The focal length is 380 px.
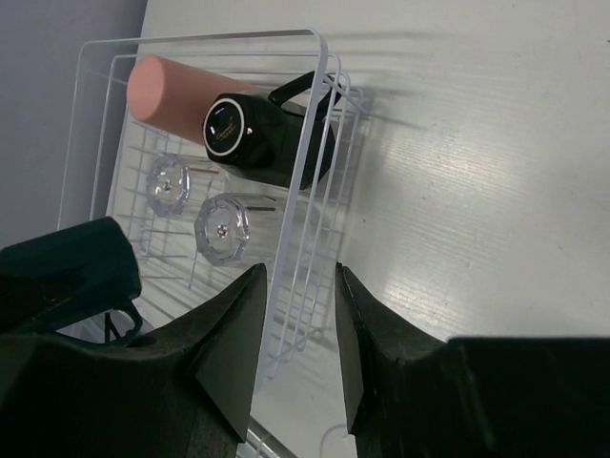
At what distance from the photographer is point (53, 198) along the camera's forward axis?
638 mm

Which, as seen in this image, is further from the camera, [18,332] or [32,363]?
[18,332]

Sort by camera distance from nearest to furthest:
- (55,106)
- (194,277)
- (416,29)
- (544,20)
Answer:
(544,20), (416,29), (194,277), (55,106)

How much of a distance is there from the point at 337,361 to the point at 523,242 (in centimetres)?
21.6

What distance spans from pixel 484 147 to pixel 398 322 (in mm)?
275

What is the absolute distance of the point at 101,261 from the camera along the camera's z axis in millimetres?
322

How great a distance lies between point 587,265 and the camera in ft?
0.898

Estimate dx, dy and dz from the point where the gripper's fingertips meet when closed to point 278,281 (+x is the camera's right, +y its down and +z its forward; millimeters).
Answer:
(-22, 26, 157)

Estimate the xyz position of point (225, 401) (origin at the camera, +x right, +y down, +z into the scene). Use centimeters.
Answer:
(-2.0, 4.1, 8.7)

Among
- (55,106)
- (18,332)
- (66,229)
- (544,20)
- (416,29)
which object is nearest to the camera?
(18,332)

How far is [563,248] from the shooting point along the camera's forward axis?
282 millimetres

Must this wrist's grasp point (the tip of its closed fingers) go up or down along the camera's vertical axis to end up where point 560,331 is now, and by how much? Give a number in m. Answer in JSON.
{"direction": "down", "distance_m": 0.061}

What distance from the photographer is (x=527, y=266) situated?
296 mm

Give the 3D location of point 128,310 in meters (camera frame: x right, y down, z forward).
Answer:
(-0.168, 0.076, 0.339)

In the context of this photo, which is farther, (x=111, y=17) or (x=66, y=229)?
(x=111, y=17)

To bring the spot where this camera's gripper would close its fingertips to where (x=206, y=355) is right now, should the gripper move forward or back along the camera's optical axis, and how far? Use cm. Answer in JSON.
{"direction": "back", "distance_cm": 7.7}

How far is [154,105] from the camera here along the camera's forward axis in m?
0.330

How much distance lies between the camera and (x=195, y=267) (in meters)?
0.531

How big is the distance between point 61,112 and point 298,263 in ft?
1.703

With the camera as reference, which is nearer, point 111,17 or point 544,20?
point 544,20

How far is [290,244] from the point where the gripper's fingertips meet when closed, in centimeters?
28.3

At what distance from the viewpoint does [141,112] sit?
1.117ft

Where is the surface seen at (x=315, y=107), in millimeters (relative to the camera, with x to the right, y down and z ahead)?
(3, -91, 283)

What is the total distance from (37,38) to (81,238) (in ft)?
1.388

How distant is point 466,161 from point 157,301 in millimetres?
490

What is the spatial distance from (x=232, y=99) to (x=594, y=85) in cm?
27.4

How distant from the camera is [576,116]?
10.98 inches
